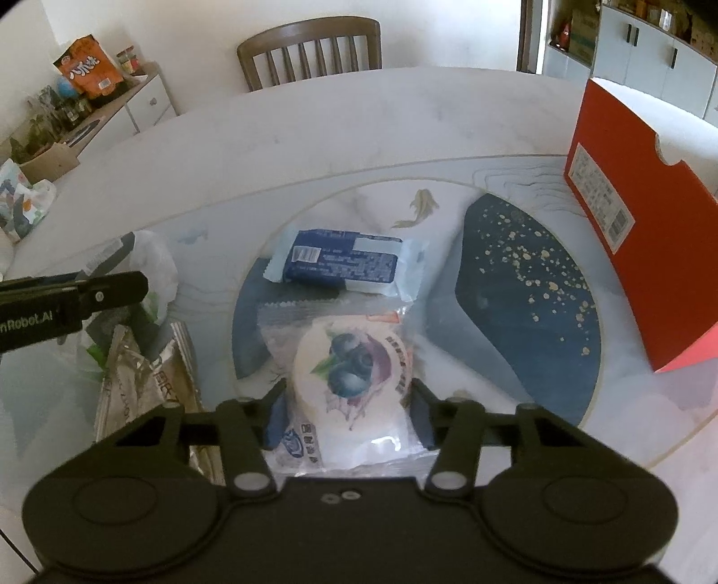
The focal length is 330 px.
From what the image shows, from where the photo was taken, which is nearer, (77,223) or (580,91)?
(77,223)

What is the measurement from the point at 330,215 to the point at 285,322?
0.135 metres

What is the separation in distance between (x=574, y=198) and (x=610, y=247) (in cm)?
6.7

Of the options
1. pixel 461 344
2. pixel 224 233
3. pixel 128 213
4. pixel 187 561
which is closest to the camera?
pixel 187 561

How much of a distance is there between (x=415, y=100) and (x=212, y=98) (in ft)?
3.112

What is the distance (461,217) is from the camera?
24.1 centimetres

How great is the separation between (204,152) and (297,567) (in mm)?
425

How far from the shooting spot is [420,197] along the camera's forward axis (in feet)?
0.845

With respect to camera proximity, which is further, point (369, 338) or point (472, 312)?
point (472, 312)

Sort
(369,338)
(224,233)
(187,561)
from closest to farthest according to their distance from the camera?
(187,561), (369,338), (224,233)

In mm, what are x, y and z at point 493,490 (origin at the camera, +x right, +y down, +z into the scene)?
(26, 34, 51)

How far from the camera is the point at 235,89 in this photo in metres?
0.939

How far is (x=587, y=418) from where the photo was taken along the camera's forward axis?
0.149 m

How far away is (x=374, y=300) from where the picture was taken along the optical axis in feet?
0.662

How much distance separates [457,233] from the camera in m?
0.232

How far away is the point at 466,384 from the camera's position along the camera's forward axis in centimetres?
17.3

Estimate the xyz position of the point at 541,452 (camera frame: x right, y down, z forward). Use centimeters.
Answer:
(4.2, 3.2, 6.0)

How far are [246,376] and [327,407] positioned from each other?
92mm

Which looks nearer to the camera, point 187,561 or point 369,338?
point 187,561

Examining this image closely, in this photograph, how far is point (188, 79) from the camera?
86.0cm

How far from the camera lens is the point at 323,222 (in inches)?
9.94

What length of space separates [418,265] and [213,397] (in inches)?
6.04

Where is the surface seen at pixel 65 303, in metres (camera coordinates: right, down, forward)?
(-0.120, -0.002, 0.102)
